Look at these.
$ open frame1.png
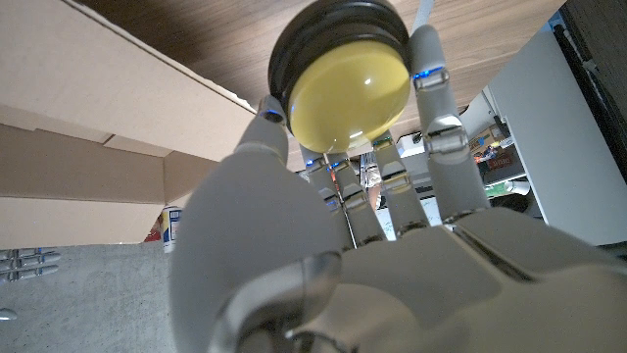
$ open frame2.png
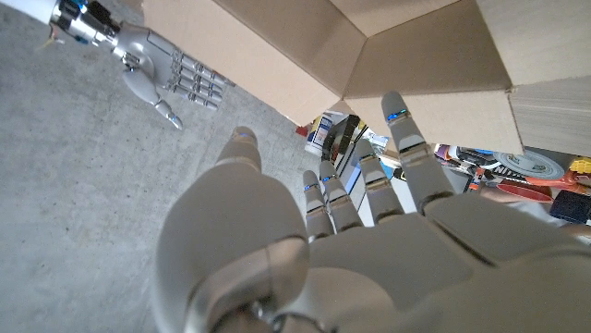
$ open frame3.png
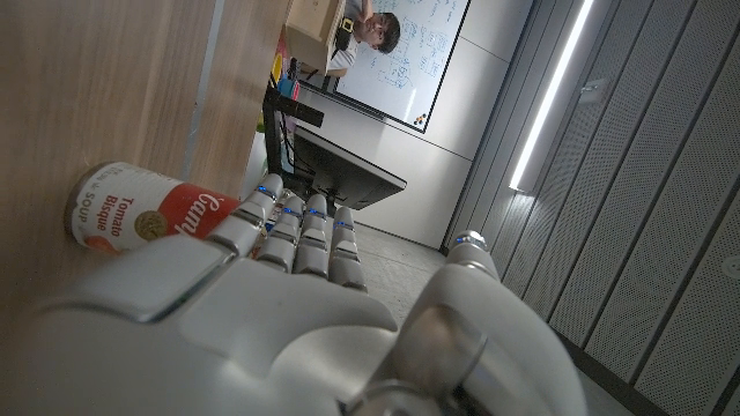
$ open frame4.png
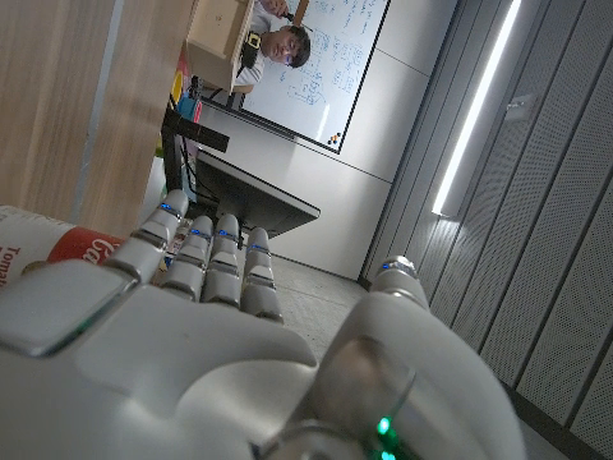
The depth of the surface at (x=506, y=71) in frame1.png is 142 centimeters.
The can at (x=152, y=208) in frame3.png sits 18 centimeters from the camera.
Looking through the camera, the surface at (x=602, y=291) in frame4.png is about 114 centimeters away.
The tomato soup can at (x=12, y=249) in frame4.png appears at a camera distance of 16 centimeters.
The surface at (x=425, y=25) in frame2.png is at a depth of 24 centimeters.
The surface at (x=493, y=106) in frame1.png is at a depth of 143 centimeters.
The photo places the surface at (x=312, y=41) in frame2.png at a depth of 28 centimeters.
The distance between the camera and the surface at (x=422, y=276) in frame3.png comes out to 161 centimeters.
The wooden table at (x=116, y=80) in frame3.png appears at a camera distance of 18 centimeters.
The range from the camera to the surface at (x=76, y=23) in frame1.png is 13 centimeters.
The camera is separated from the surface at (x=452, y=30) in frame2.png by 22 centimeters.
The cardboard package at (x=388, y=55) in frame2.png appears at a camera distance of 27 centimeters.
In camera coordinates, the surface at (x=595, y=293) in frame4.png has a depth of 115 centimeters.
